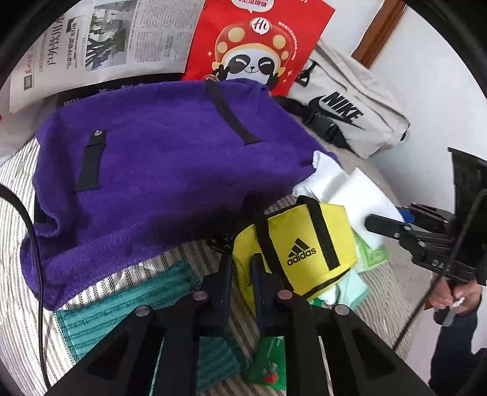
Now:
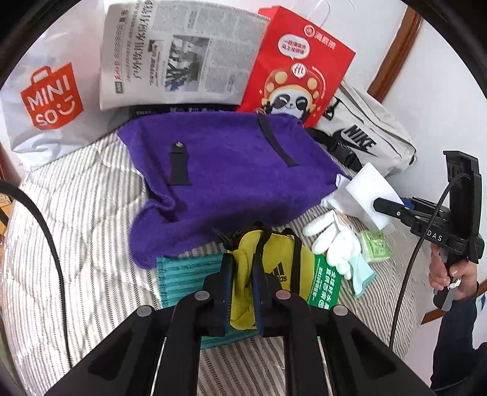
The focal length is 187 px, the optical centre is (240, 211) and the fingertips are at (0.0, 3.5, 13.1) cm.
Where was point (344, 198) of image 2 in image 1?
[326, 185]
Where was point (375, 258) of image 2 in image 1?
[370, 266]
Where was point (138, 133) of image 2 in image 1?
[51, 128]
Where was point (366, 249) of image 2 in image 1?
[359, 257]
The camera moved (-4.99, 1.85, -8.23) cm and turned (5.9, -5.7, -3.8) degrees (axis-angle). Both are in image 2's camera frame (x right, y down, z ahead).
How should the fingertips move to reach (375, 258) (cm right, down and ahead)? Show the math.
In image 1: (370, 266)
Lens distortion: large, but it mostly cancels out here
Without the rotation = (370, 266) rotated by (-5.9, 5.7, 3.8) degrees = (401, 304)
Shift in y = 304 - 258 = 46 px
Pixels from centre = 304 - 211 = 93 px
Depth = (focal length * move down - pixels from centre * move ahead) / shift = (187 * 1.85 - 93 * (-8.23)) / 46 = (345.95 - (-765.39)) / 46 = 1111.34 / 46 = 24.2 cm
Right of the camera ≈ 22.3 cm
Down from the camera ≈ 7.7 cm
From the fingertips = (right, down, depth) - fingertips = (22.3, 7.7, 24.2) - (0.0, 3.5, 13.1) = (22.3, 4.2, 11.1) cm
Between the fingers? no
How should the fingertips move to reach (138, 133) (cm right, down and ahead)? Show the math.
In image 1: (51, 128)
Lens distortion: too large to triangulate
Estimated depth ≈ 21.8 cm
Right of the camera ≈ -14.2 cm
Down from the camera ≈ -11.0 cm
From the fingertips = (right, down, depth) - fingertips = (-14.2, -11.0, 21.8) - (0.0, 3.5, 13.1) = (-14.2, -14.5, 8.7) cm
Between the fingers? no
